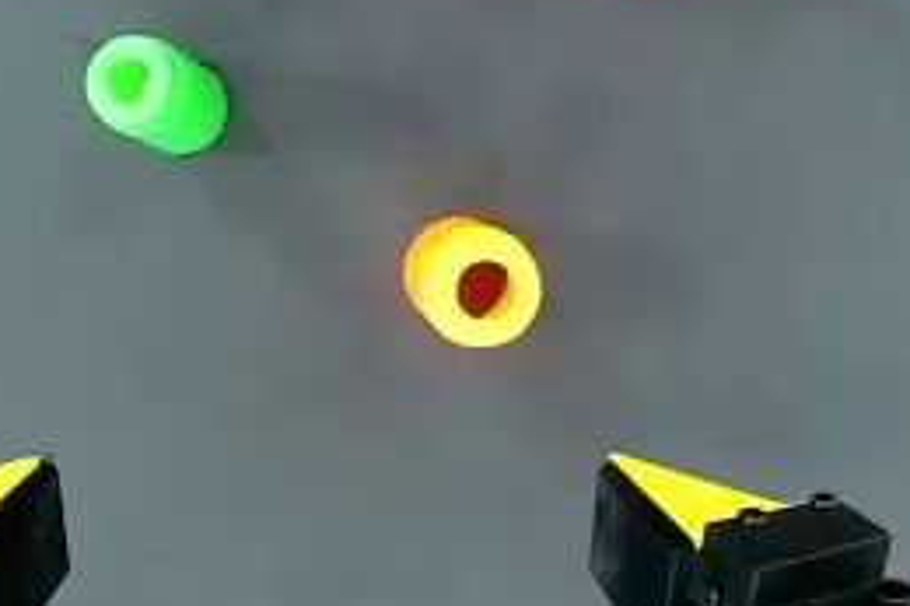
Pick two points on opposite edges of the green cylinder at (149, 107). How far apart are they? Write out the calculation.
Real size ~ 2.3 cm
Edge pixels: (134, 139), (177, 52)
Size in the image = sqrt((177 - 134)**2 + (139 - 52)**2) = 97 px
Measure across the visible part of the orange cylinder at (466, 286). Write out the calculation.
Real size ~ 2.8 cm
Edge pixels: (429, 324), (516, 238)
Size in the image = sqrt((516 - 429)**2 + (324 - 238)**2) = 122 px
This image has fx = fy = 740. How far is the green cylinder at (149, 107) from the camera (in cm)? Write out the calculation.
Depth = focal length * real size / size in the image = 740 * 2.3 / 97 = 17.5 cm
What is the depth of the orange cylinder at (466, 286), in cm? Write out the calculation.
Depth = focal length * real size / size in the image = 740 * 2.8 / 122 = 17.0 cm
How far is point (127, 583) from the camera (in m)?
0.226
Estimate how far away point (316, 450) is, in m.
0.222
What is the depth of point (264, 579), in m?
0.223
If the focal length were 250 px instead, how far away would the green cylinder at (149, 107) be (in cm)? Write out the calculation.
Depth = focal length * real size / size in the image = 250 * 2.3 / 97 = 5.9 cm
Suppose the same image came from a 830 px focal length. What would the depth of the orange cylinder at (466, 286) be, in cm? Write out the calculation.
Depth = focal length * real size / size in the image = 830 * 2.8 / 122 = 19.0 cm
